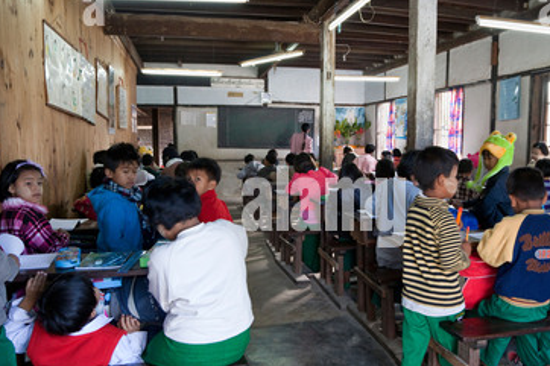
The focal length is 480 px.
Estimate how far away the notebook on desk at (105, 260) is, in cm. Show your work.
Endpoints: (81, 259), (133, 257)
Physical size ≈ 24.1 cm
Size in the image = √((133 - 81)² + (259 - 257)²) = 52 px
Distance from the camera = focal length × physical size / size in the image = 480 × 24.1 / 52 = 222.5 cm
